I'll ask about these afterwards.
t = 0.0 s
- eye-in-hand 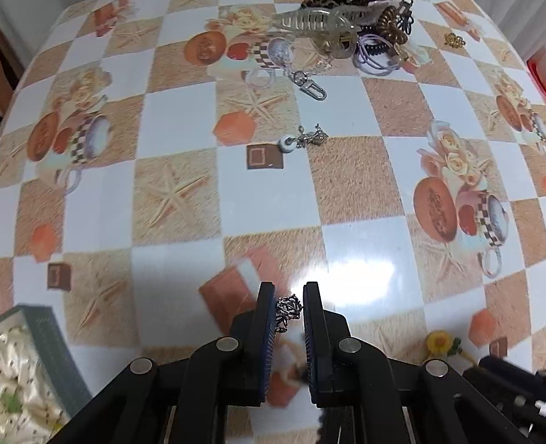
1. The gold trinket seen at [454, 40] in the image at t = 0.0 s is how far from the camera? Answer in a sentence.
The gold trinket seen at [454, 40] in the image at t = 0.0 s sits about 26 centimetres away.
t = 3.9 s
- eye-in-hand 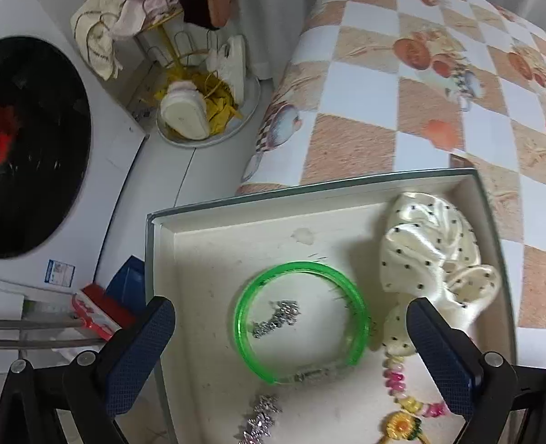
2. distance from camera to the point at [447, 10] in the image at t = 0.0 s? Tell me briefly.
Roughly 28 centimetres from the viewpoint.
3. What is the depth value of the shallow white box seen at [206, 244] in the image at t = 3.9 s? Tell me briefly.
Approximately 18 centimetres.
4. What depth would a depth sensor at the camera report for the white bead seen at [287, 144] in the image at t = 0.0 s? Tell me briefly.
Looks like 19 centimetres.
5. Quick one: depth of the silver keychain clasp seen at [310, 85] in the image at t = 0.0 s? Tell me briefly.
Estimated at 21 centimetres.
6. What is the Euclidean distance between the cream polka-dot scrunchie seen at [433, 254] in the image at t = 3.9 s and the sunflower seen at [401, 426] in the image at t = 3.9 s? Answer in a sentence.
That's roughly 11 centimetres.
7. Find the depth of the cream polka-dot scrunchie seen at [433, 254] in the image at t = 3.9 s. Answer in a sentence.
I'd estimate 12 centimetres.
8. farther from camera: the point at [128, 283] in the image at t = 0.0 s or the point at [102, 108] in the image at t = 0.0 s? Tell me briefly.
the point at [102, 108] in the image at t = 0.0 s
